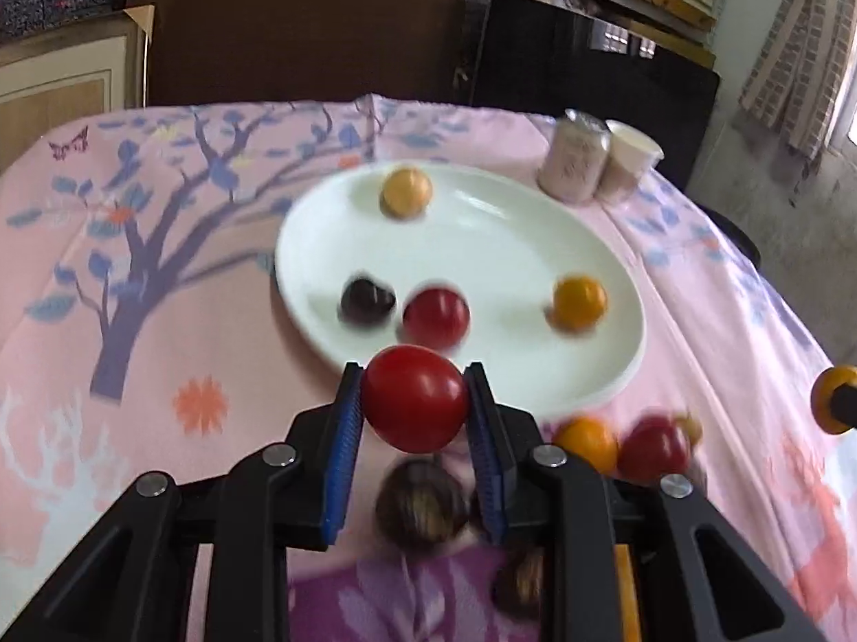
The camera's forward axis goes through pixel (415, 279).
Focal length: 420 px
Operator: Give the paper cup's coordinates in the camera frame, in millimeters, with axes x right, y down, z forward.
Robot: (243, -131, 405)
